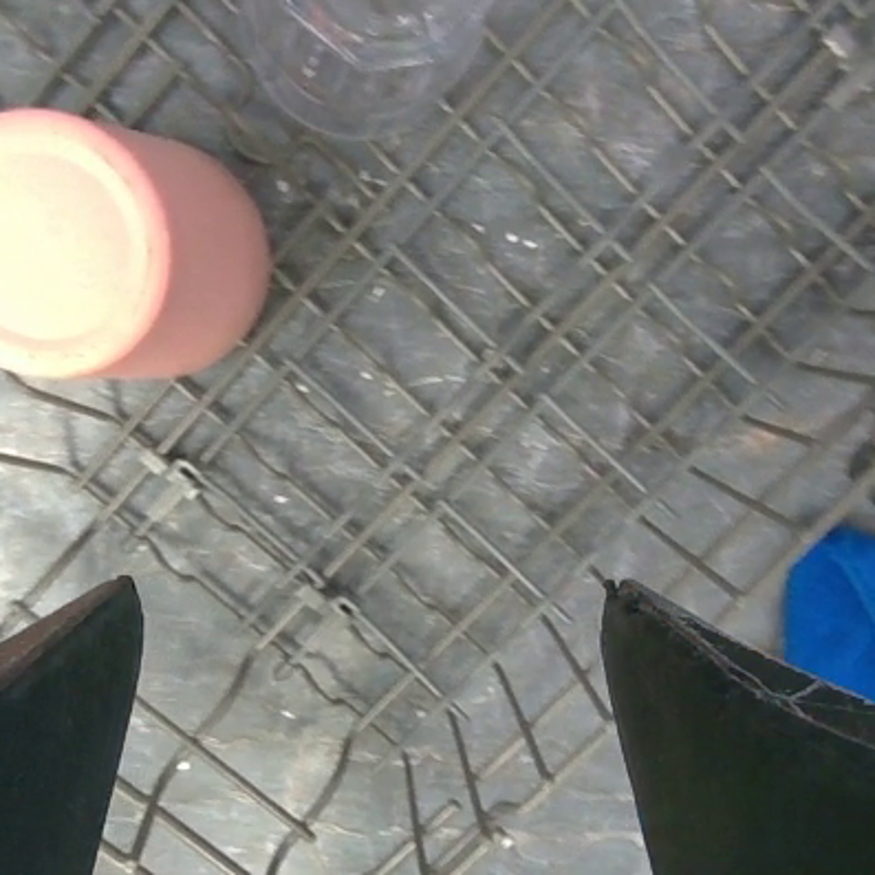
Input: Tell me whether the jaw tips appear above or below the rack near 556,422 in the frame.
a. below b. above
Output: a
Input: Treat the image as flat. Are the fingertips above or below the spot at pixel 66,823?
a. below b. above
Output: b
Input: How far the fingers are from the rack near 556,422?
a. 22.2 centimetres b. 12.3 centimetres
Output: a
